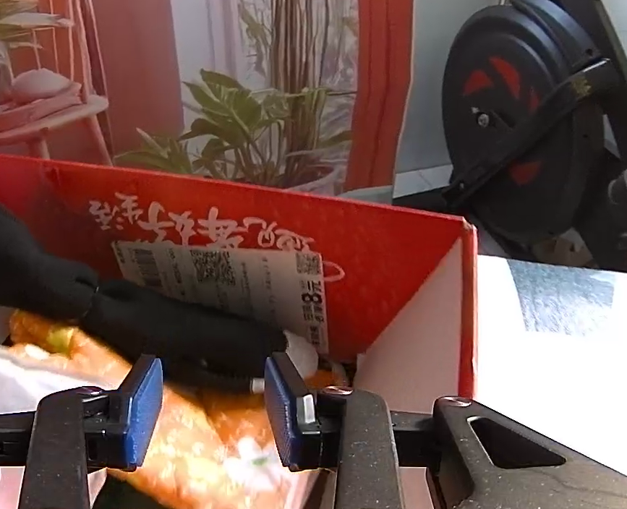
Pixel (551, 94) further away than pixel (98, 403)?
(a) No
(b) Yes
(b) Yes

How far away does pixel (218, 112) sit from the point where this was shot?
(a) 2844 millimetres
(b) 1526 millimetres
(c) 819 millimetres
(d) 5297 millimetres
(c) 819 millimetres

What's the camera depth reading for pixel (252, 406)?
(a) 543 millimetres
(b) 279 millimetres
(b) 279 millimetres

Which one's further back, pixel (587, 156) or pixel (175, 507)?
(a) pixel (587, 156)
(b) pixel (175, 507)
(a) pixel (587, 156)

